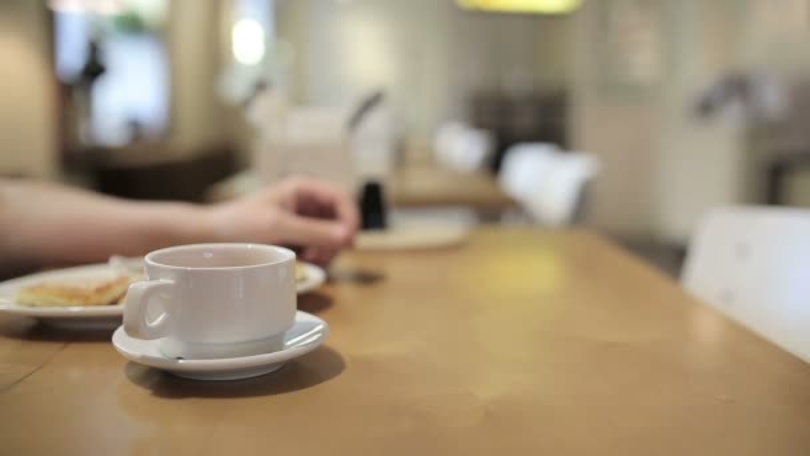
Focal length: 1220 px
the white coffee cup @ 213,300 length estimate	11.3 cm
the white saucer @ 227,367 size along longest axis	13.3 cm
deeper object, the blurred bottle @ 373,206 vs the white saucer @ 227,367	the blurred bottle
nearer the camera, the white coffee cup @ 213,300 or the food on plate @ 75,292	the white coffee cup
